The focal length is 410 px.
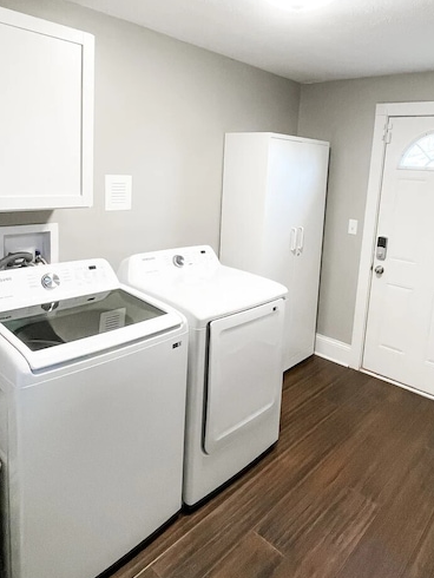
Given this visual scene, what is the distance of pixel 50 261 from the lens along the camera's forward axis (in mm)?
2145

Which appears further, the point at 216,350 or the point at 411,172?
the point at 411,172

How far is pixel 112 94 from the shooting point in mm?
2150

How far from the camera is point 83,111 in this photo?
5.67 ft

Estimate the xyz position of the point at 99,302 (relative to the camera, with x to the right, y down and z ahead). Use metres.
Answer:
(-0.55, 0.04, 2.02)

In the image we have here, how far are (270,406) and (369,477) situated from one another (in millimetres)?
651

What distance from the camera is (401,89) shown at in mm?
2725

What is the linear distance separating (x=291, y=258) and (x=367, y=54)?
150 centimetres

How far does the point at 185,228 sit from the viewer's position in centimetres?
277

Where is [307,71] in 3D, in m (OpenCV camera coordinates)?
(0.69, -1.67, 2.84)

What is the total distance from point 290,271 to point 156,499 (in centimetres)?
176

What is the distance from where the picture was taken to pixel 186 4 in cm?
178

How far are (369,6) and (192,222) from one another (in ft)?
5.47

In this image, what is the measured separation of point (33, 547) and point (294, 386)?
2018mm

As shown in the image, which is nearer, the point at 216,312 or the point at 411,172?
the point at 216,312

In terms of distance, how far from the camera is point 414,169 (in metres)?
2.79

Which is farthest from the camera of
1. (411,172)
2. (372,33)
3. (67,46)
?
(411,172)

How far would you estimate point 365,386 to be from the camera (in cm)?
321

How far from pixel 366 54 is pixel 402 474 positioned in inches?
98.1

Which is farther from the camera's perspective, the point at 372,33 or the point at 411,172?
the point at 411,172

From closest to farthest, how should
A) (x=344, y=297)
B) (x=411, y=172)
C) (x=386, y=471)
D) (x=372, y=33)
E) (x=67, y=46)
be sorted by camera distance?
(x=67, y=46), (x=372, y=33), (x=386, y=471), (x=411, y=172), (x=344, y=297)

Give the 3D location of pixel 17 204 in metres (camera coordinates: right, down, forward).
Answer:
(-0.79, -0.35, 1.67)

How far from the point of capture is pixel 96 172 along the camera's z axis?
221 cm
